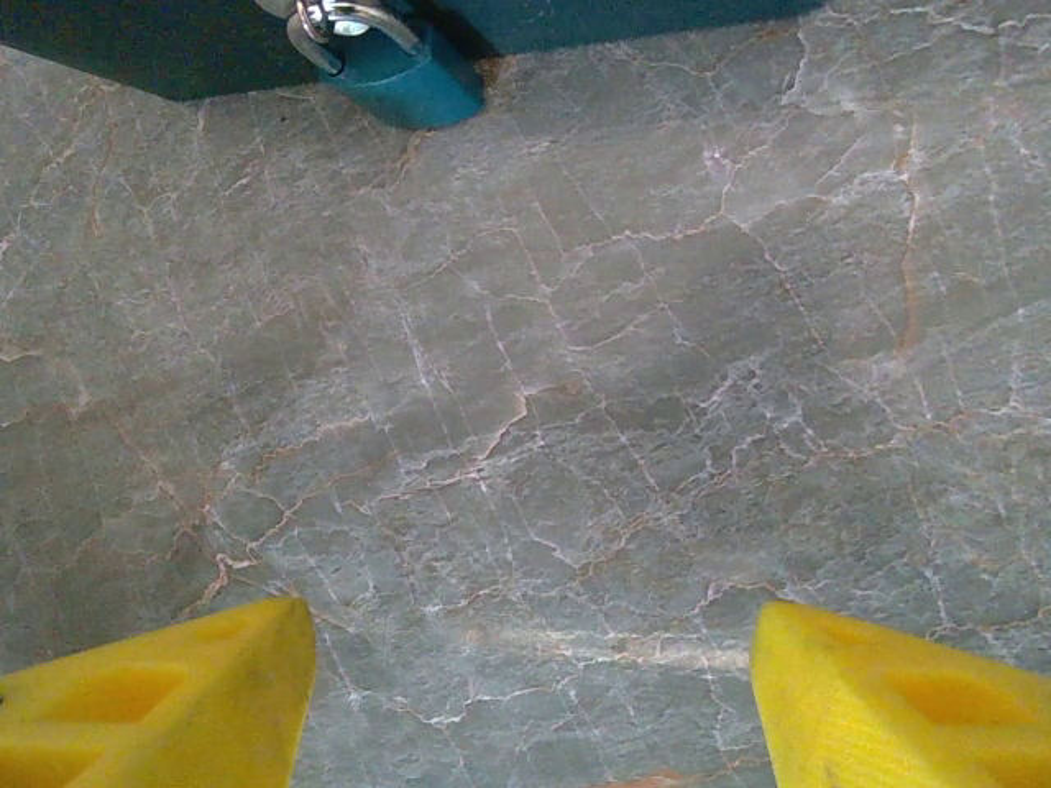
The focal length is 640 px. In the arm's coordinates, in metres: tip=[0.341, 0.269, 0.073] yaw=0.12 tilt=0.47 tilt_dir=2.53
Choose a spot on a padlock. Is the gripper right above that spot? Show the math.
Padlock: pixel (396, 68)
Spot straight below the gripper: (619, 513)
Error right in the picture ~ -0.038 m
Error up in the picture ~ 0.090 m
Picture right, in the arm's axes = (cos(yaw), sin(yaw)) = (cos(0.12), sin(0.12)) = (0.993, 0.120)
Picture up, in the arm's axes = (-sin(yaw), cos(yaw)) = (-0.120, 0.993)
Move = error right * picture right + error up * picture up = -0.038 * (0.993, 0.120) + 0.090 * (-0.120, 0.993) = (-0.049, 0.085) m
Target = tip + move = (0.341, 0.269) + (-0.049, 0.085) = (0.292, 0.354) m
Length of the move = sqrt((-0.049)**2 + 0.085**2) = 0.098 m
Lined up (within 0.02 m)? 0.098 >= 0.02, so no
